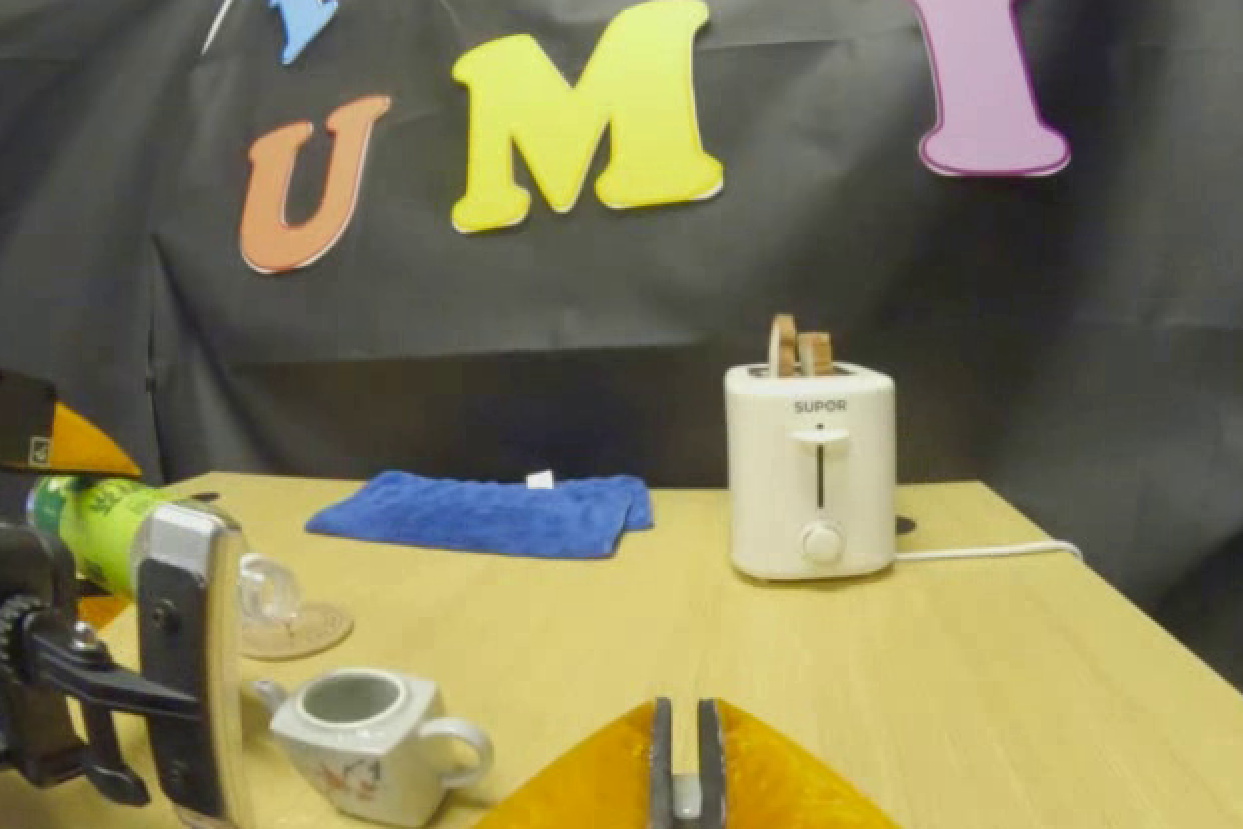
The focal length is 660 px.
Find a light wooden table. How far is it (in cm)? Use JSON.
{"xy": [1010, 730], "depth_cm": 26.1}
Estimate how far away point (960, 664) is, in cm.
33.2
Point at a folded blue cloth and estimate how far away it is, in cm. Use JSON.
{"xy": [480, 512], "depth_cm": 64.1}
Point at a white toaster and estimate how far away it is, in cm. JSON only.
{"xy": [812, 496], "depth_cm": 45.7}
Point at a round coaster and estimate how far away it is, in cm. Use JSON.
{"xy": [304, 626], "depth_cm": 39.3}
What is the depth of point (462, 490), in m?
0.71
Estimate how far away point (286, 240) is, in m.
0.86
